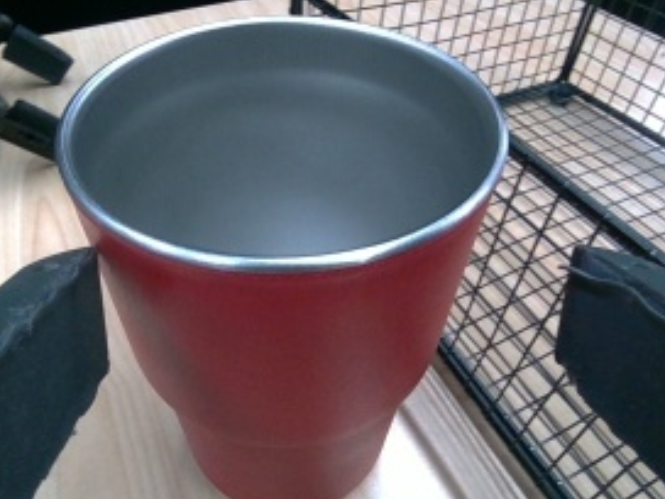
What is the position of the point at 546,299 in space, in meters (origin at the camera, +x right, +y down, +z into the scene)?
(0.092, 0.022, 0.239)

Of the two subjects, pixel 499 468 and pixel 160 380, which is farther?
pixel 499 468

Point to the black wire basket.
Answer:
[627,130]

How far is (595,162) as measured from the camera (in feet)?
1.026

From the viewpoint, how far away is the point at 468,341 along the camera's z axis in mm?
224

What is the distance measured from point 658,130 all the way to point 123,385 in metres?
0.336

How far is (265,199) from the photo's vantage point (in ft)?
0.530

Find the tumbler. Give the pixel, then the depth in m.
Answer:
[284,314], 0.082 m

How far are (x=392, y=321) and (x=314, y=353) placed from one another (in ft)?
0.047

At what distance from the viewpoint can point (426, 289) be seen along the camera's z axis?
0.092 meters

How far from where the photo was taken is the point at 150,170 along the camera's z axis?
0.133m

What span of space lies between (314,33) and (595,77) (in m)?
0.314

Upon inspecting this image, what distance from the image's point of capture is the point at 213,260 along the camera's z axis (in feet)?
0.249

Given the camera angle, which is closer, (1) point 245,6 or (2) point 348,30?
(2) point 348,30

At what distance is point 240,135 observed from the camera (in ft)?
0.498

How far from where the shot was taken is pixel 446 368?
0.215 meters

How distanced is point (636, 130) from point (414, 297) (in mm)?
309

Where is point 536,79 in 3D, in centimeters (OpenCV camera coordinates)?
(14.1, -11.8, 37.8)

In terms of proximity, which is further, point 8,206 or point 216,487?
point 8,206
